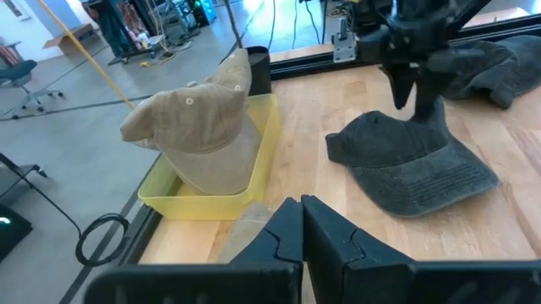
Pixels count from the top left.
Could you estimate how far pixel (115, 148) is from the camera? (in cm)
243.3 centimeters

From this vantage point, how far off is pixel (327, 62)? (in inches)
27.1 inches

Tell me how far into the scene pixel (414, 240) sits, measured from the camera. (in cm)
32.3 centimeters

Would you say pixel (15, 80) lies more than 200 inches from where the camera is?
No

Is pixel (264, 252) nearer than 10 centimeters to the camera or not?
Yes

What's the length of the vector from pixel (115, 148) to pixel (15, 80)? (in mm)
2511 millimeters

